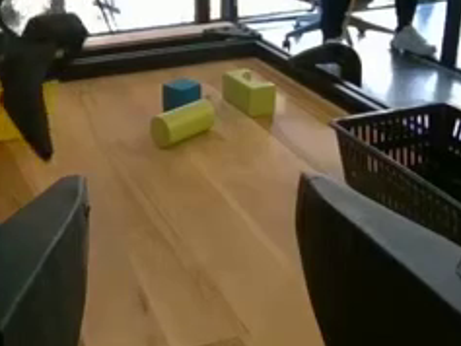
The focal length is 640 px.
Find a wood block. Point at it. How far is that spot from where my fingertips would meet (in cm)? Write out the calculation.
Where the fingertips would meet: at (204, 200), depth ~ 10.9 cm
Wood block: at (248, 90), depth ~ 64.9 cm
Ahead = object depth - fingertip depth = 64.9 - 10.9 = 54.0 cm
Right of the fingertips ~ 9.7 cm
Down from the fingertips ~ -2.1 cm
Total distance = sqrt(ahead**2 + right**2 + down**2) = sqrt(54.0**2 + 9.7**2 + (-2.1)**2) = 54.9 cm
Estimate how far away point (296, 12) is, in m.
3.53
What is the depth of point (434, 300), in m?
0.06
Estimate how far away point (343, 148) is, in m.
0.48
